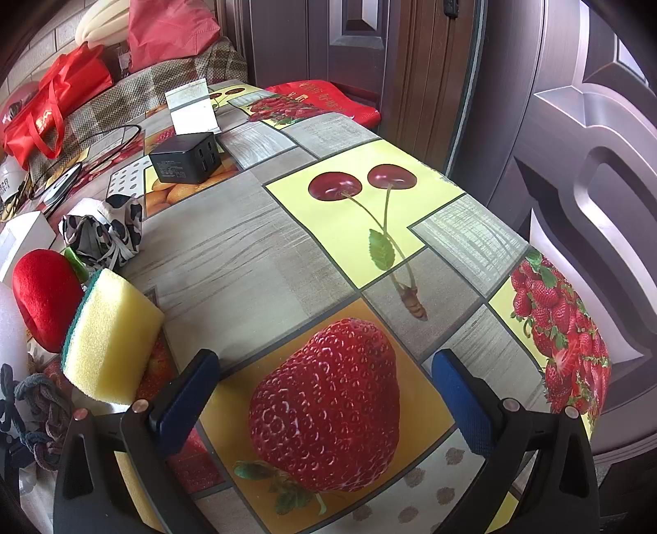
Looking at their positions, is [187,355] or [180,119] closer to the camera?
[187,355]

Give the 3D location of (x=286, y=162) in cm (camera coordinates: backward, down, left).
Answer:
(-20.3, -10.1, 3.4)

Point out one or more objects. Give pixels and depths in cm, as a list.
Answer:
- black charger cube (187, 158): 17.3 cm
- scrub sponge (111, 335): 7.7 cm
- white card (193, 107): 23.2 cm

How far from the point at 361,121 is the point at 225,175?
1.321 ft

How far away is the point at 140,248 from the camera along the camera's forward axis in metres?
0.154

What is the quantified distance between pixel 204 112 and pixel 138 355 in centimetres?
29.6

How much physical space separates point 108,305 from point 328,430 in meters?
0.110

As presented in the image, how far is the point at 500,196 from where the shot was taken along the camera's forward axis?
349 mm

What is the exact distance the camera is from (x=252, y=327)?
0.120 meters

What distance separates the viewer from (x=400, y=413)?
9.6 cm

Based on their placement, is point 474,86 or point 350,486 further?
point 474,86

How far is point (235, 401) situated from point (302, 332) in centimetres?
4.5

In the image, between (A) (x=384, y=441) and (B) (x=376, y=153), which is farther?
(B) (x=376, y=153)

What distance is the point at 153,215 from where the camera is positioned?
17.6 centimetres

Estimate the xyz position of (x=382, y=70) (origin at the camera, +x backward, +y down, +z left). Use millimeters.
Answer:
(-399, -448, -123)

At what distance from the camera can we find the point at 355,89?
0.500m

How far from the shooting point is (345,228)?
0.506ft

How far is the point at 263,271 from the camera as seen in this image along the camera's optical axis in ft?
0.455
